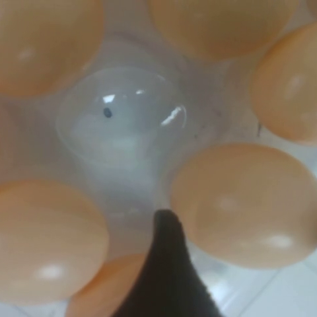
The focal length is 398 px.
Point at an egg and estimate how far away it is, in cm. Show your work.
Location: (246, 205)
Endpoints: (247, 143), (247, 267)
Size in pixels = 267 - 143 = 124 px
True size ≈ 4.1 cm
Depth = focal length × true size / size in pixels = 398 × 4.1 / 124 = 13.2 cm
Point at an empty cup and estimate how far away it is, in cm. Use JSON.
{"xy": [120, 119], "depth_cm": 15.7}
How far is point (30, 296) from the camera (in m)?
0.129
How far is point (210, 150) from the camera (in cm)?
14.1
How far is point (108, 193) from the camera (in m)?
0.164
